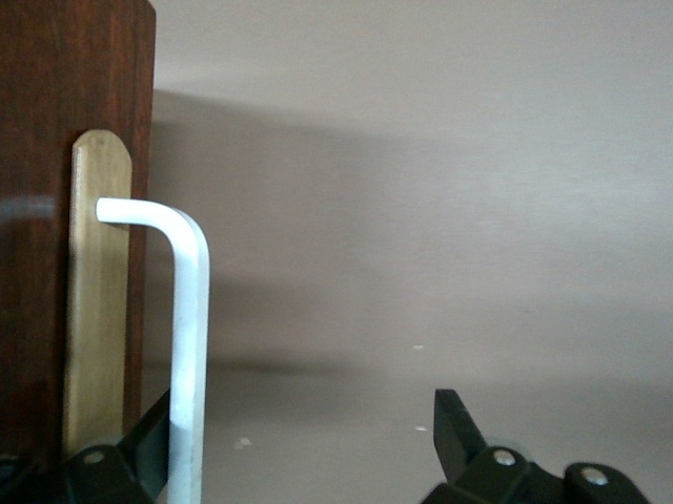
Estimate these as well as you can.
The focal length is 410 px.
[request] Looking at this photo, what's the depth of pixel (584, 76) (meters)? Just the number.
[reply] 0.264
[request] I'd like to know which is nearer the camera: pixel (99, 297) or pixel (530, 230).
[reply] pixel (99, 297)
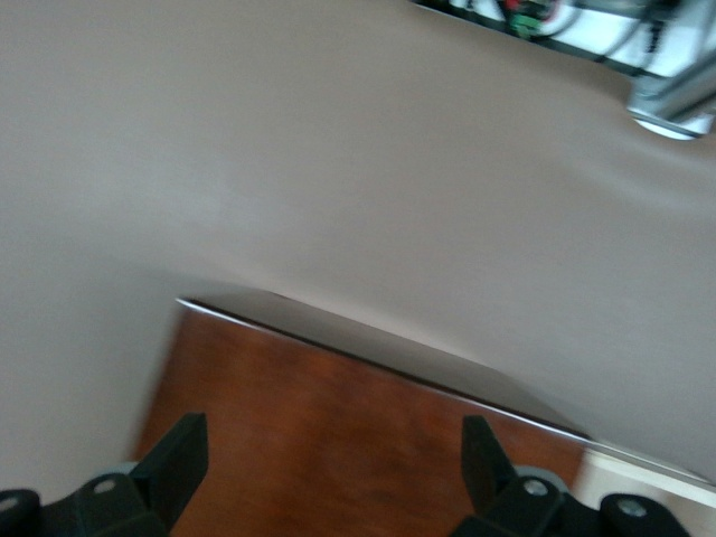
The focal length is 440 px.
[request] Looking at this photo, what's the depth of pixel (687, 55) (meters)? Just the number.
[reply] 0.413
[request] I'd like to know which is nearer the camera: pixel (289, 518) or pixel (25, 443).
[reply] pixel (289, 518)
